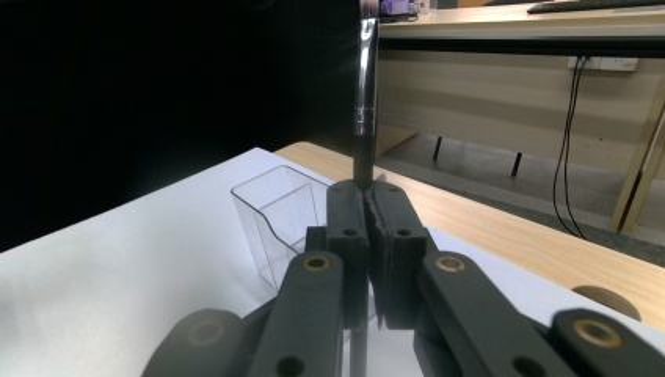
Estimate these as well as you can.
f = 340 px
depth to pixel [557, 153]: 125.1 cm
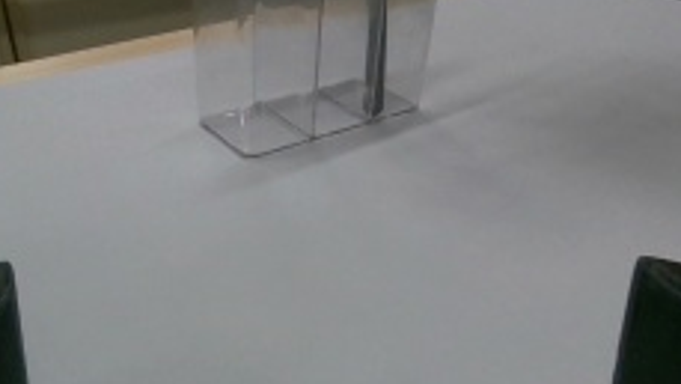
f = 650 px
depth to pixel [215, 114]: 35.5 cm
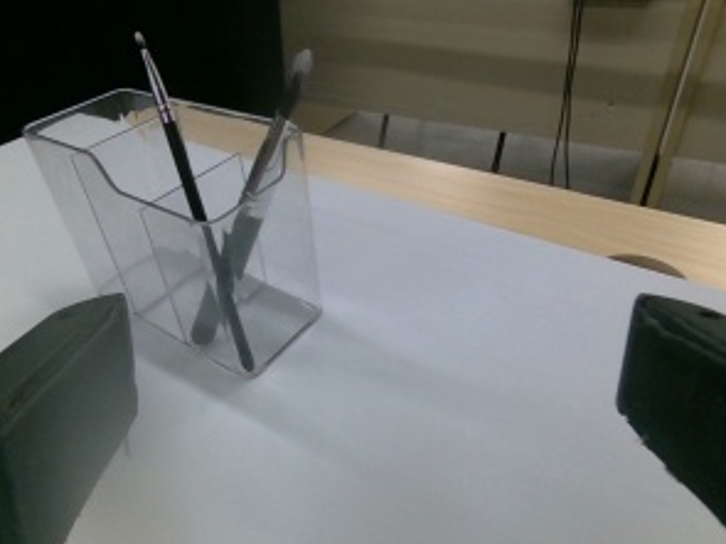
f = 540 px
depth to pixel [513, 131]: 142.9 cm
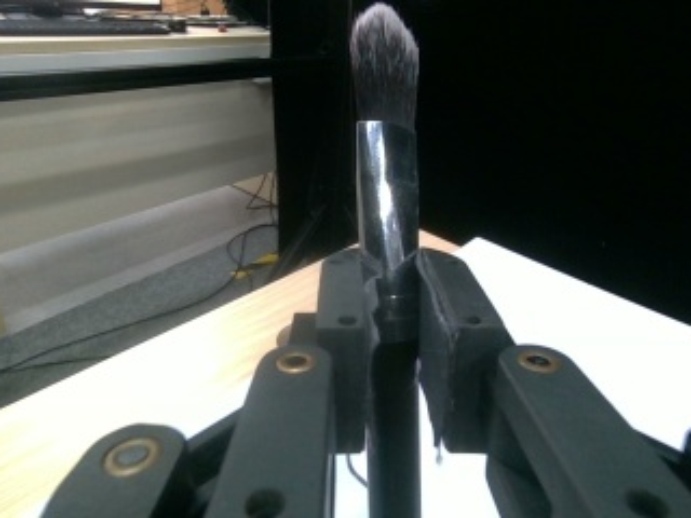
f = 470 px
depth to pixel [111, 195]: 136.5 cm
